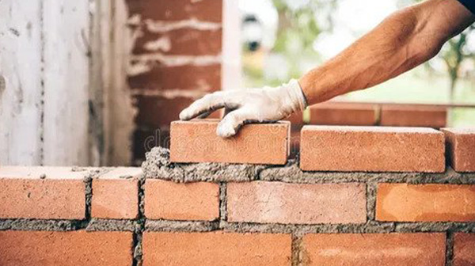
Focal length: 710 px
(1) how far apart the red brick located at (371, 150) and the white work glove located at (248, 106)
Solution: The 3D distance between the red brick located at (371, 150) and the white work glove located at (248, 106) comes to 7.9 inches.
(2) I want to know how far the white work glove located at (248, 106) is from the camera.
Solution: The camera is separated from the white work glove located at (248, 106) by 43.9 inches.
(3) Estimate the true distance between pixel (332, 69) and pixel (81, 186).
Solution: The real-world distance between pixel (332, 69) and pixel (81, 186) is approximately 17.5 inches.
